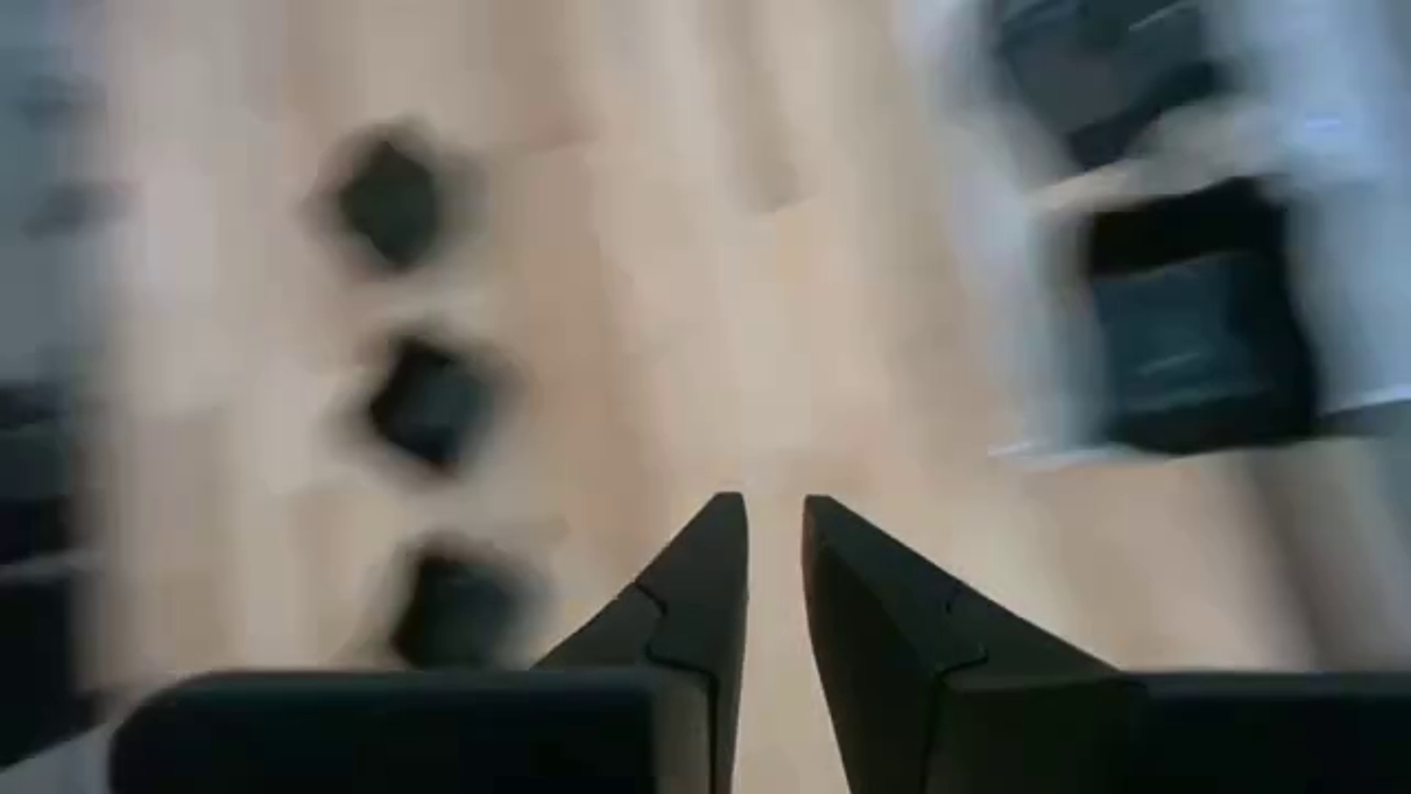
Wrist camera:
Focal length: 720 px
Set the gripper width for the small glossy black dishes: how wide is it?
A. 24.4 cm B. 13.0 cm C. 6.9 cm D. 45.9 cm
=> C
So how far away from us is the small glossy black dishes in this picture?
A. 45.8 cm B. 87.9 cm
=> A
